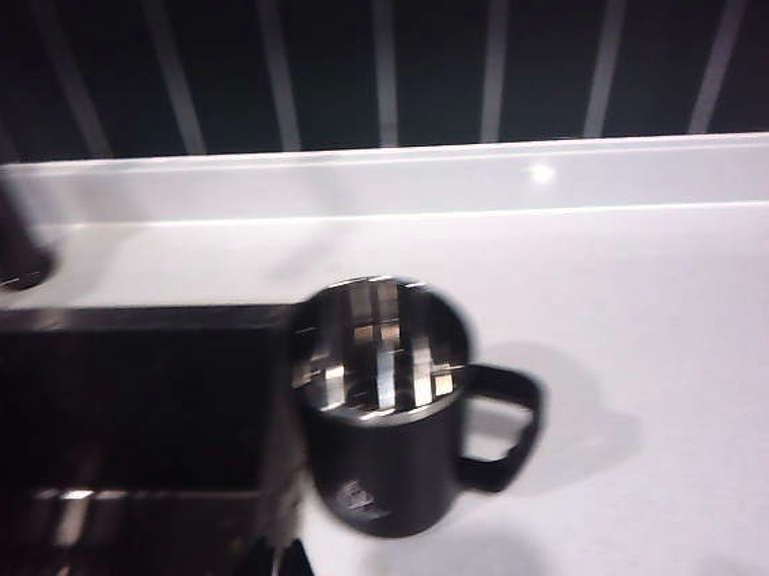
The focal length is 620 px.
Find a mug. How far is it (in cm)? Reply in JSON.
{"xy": [383, 379], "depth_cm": 27.7}
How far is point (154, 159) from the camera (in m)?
0.500
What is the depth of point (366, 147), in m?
0.486
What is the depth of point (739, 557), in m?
0.299
